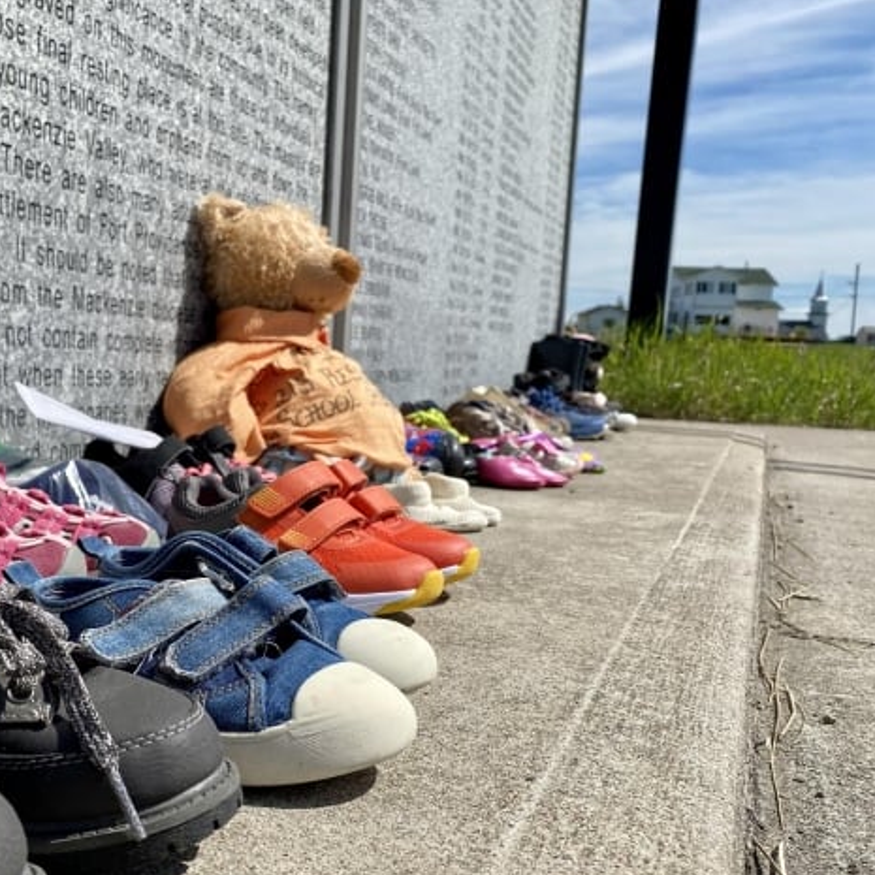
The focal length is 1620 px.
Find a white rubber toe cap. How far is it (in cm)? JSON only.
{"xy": [328, 731], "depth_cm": 43.0}
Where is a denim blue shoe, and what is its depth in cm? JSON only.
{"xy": [239, 667], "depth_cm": 44.2}
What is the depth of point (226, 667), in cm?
44.1
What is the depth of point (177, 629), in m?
0.44
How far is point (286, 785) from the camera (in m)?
0.44
